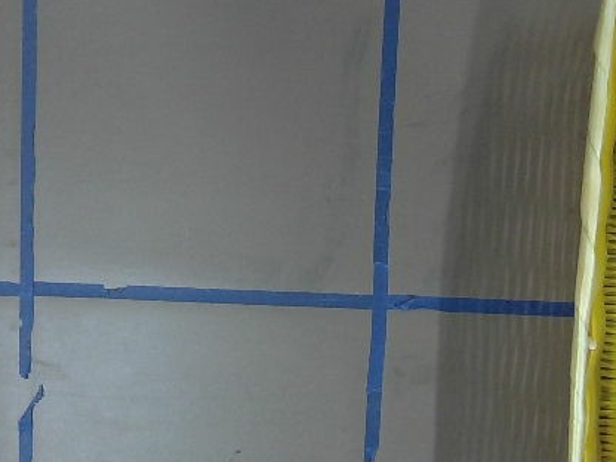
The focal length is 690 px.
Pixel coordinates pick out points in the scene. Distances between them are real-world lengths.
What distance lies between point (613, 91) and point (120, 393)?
1.218 ft

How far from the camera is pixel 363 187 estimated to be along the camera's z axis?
0.461 meters

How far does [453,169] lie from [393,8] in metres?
0.112

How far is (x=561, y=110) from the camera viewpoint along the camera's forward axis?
45.4 centimetres

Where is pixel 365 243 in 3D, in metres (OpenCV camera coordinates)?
(0.038, 0.009, 0.462)

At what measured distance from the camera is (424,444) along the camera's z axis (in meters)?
0.465

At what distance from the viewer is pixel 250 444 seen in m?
0.470

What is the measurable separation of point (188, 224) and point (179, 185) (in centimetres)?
2.7

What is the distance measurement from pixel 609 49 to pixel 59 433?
42.7cm

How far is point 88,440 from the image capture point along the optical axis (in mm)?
474

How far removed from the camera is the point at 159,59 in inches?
18.18

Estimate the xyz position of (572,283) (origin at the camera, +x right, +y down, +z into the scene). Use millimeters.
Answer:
(175, 35, 458)

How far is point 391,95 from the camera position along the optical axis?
458mm

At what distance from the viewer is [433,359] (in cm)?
46.3

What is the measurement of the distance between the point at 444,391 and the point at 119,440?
0.229 meters

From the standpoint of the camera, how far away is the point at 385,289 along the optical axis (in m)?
0.463

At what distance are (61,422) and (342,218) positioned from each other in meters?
0.244

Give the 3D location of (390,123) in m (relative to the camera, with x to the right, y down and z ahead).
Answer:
(0.054, -0.071, 0.458)
